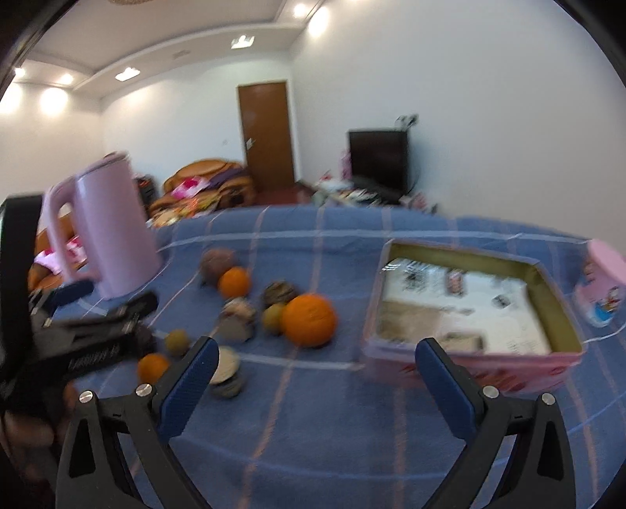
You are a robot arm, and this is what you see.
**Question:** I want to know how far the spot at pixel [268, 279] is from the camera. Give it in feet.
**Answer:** 1.0 feet

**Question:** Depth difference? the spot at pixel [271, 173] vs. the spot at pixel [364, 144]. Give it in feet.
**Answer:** 8.0 feet

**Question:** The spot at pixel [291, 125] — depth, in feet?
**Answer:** 12.5 feet

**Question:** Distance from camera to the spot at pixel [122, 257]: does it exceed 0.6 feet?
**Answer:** yep

